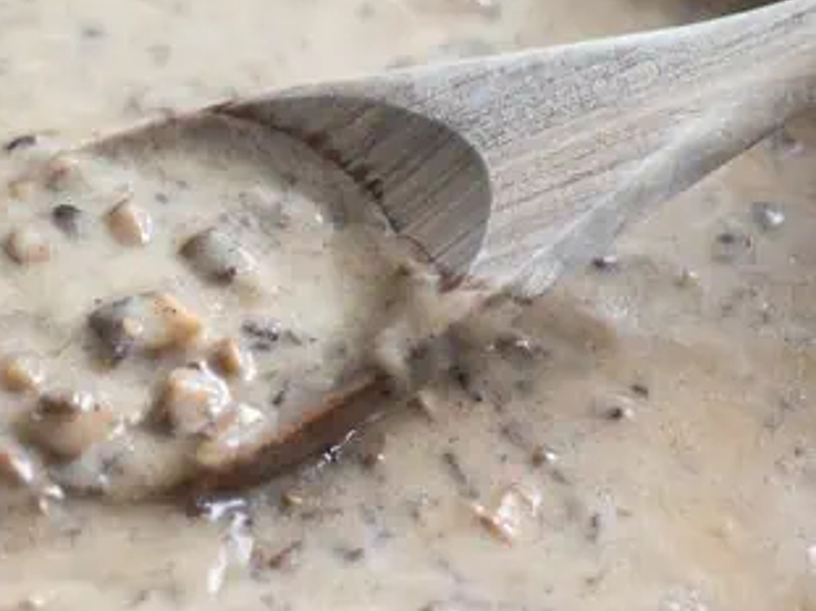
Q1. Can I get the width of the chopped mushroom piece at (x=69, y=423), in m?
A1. about 0.010 meters

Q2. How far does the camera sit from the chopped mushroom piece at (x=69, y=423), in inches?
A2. about 18.3 inches

